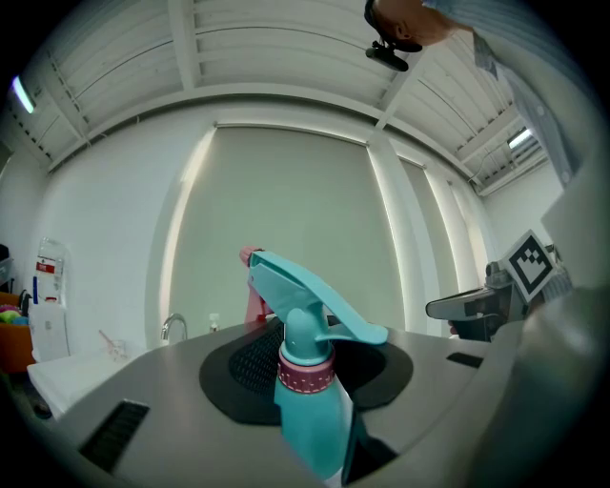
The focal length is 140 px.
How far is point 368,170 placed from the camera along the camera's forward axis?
4.068 ft

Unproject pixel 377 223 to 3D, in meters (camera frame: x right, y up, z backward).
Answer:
(0.572, 0.170, -1.062)

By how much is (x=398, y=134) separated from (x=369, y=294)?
1942 mm

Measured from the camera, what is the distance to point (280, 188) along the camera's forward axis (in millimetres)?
955

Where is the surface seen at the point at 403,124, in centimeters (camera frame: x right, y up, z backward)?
(111.7, 137.8, -115.8)

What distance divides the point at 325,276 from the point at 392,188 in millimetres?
961

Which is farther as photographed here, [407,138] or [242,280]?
[407,138]

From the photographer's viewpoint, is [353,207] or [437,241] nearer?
[353,207]

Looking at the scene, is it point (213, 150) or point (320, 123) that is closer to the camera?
point (213, 150)

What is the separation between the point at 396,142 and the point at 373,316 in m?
1.81

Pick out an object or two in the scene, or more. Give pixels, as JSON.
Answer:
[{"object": "bottle", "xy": [310, 386]}]

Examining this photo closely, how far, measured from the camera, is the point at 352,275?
2.891 ft

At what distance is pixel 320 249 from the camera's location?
0.88m

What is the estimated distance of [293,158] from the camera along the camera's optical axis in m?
1.07

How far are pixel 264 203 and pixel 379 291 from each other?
972mm

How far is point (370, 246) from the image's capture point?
98.1 cm

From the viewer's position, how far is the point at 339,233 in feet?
3.11

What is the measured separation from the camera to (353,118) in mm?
1189
